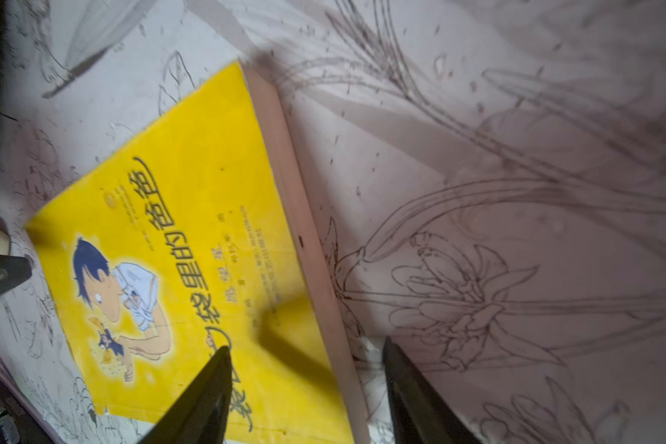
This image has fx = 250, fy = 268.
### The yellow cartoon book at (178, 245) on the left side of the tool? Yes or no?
Yes.

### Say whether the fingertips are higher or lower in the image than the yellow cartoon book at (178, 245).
Lower.

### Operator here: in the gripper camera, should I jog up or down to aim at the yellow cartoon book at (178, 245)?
up

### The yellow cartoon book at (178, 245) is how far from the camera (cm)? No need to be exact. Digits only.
12

